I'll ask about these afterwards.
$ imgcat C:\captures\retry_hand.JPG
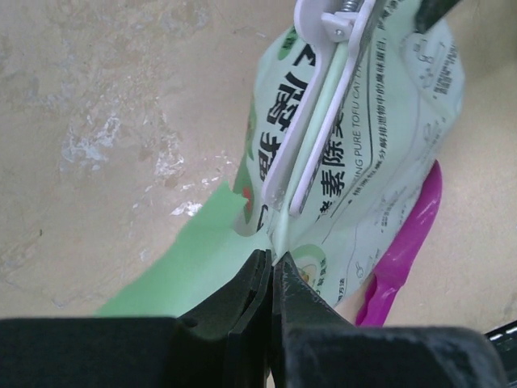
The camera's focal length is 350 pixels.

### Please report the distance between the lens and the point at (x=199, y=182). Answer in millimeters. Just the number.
350

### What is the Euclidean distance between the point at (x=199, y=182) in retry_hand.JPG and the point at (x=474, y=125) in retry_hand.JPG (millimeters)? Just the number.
275

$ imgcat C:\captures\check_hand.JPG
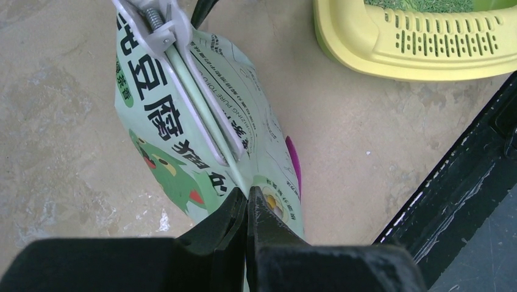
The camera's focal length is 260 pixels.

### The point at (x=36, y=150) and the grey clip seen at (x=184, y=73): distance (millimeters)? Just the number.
296

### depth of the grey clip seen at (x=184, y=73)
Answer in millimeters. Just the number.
130

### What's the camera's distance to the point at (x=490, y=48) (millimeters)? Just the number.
284

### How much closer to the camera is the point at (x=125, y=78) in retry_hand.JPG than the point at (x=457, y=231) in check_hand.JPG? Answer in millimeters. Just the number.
52

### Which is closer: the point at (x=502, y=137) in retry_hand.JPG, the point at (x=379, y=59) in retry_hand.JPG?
point at (x=379, y=59) in retry_hand.JPG

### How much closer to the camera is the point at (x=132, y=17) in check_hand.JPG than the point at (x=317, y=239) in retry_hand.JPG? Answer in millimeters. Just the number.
44

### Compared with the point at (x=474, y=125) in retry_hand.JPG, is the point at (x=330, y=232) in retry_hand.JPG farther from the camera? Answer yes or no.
no

